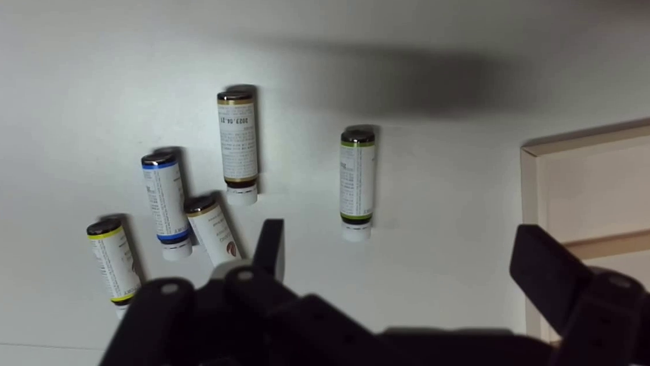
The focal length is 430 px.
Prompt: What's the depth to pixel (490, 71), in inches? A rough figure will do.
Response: approx. 12 in

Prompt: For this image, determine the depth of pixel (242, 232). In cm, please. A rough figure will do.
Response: approx. 33 cm

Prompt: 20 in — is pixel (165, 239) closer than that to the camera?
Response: yes

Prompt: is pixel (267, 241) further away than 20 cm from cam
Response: no

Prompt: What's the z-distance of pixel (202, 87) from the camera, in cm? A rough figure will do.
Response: approx. 29 cm

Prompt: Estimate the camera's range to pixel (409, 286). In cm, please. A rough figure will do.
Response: approx. 35 cm

